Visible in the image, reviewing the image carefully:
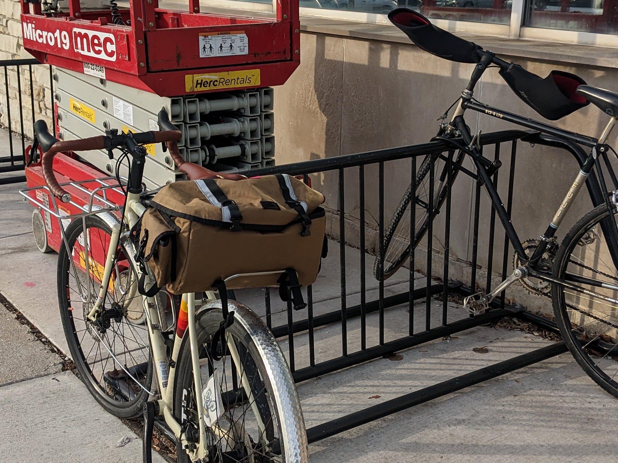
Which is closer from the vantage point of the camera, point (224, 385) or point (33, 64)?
point (224, 385)

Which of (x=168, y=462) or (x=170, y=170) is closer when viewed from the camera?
(x=168, y=462)

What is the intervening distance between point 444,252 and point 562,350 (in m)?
0.85

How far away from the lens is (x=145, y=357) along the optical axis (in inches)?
145

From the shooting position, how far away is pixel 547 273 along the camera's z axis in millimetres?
3536

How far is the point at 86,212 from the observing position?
306 centimetres

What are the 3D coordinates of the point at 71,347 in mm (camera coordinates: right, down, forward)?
(-1005, 489, 3531)

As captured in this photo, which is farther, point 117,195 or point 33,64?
point 33,64

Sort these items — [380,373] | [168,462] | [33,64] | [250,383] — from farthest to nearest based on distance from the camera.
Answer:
1. [33,64]
2. [380,373]
3. [168,462]
4. [250,383]

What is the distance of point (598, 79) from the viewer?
371 centimetres

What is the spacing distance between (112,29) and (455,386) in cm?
230

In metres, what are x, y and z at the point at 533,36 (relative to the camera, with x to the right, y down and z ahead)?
(1.18, -1.02, 4.42)

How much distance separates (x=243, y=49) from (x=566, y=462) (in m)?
2.37

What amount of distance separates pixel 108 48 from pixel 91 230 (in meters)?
1.30

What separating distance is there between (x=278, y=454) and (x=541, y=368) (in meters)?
1.94

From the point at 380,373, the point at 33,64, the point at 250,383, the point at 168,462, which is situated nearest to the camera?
the point at 250,383

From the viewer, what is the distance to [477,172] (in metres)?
3.89

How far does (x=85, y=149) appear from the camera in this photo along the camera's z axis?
247cm

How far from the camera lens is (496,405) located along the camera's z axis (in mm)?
3445

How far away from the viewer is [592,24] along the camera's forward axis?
13.7 feet

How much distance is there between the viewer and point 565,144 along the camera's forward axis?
11.1ft

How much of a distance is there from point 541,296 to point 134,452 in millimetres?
2127

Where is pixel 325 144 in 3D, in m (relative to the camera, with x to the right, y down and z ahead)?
(0.10, -0.56, 5.40)
